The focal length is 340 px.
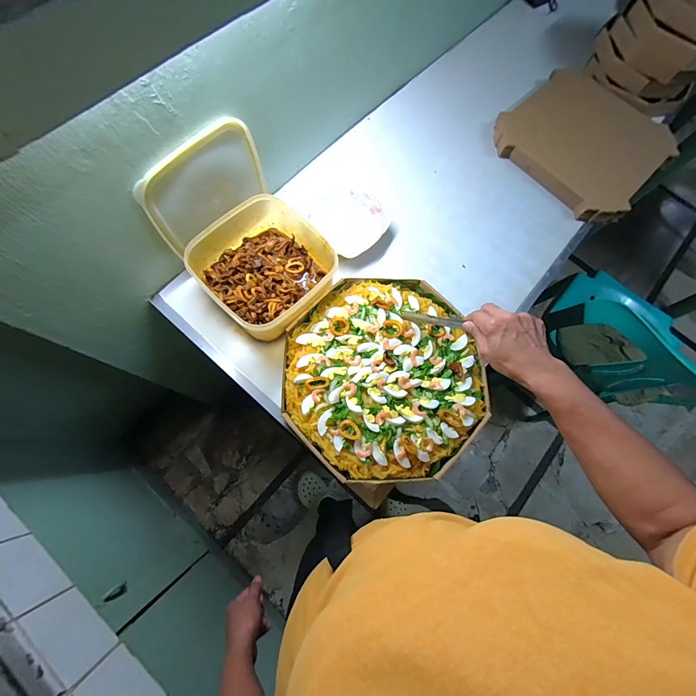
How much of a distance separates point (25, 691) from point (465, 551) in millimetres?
572

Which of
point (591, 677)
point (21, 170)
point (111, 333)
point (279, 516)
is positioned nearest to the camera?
point (591, 677)

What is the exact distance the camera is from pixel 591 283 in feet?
3.590

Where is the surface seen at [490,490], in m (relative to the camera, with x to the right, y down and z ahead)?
(0.541, 0.539, 1.278)

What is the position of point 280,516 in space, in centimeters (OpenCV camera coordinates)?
(-24.2, 60.7, 121.6)

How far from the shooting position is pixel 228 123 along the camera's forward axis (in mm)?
516

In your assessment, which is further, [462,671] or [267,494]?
[267,494]

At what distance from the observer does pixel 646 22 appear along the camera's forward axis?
79.9cm

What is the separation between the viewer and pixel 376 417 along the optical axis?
0.555m

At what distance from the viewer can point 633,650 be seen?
0.566 feet

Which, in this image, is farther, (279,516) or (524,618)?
(279,516)

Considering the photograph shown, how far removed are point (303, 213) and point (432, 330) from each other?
34.6 cm

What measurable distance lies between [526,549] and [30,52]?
1.386 feet

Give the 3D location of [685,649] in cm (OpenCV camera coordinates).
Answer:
(16.7, 14.9, 16.7)

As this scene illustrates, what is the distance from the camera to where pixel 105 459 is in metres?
1.018

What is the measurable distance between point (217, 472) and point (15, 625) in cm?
81.6

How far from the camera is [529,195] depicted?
797 millimetres

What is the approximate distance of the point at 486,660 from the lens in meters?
0.188

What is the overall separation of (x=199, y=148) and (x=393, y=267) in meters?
0.397

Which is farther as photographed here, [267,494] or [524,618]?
[267,494]

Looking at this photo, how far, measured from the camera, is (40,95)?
184mm

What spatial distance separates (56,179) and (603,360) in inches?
51.10

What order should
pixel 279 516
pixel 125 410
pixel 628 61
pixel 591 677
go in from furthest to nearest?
pixel 279 516 → pixel 125 410 → pixel 628 61 → pixel 591 677
